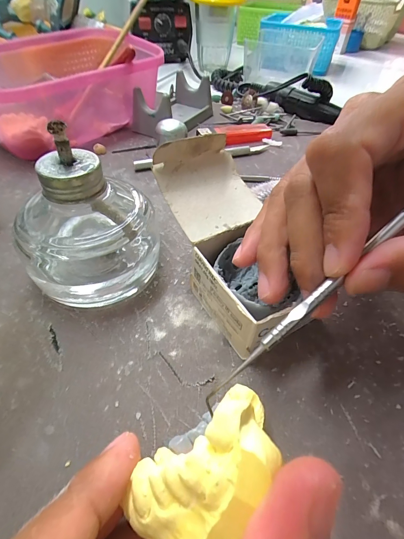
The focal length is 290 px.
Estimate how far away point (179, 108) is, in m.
0.302
